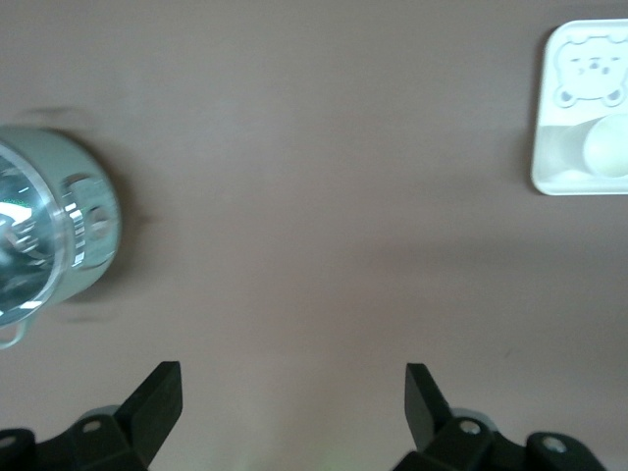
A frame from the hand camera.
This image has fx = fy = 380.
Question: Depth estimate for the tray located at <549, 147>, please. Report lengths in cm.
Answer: 52.0 cm

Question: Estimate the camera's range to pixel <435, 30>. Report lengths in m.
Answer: 0.497 m

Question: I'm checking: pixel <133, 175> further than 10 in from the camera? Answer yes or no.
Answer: yes

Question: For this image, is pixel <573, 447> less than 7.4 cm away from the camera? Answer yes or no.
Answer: no

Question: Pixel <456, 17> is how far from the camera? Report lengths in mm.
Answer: 492 mm

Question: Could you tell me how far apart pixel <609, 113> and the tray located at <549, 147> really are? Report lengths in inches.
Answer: 3.5 in

